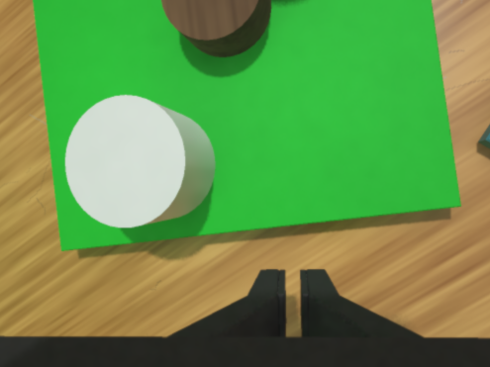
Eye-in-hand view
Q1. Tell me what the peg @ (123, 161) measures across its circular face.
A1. Around 1.9 in

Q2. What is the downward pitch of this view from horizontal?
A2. Around 74°

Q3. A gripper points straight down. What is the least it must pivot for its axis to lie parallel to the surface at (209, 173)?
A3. Around 1°

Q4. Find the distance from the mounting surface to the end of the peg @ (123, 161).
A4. Around 1.2 in

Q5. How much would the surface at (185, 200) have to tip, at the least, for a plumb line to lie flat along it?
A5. Around 0°

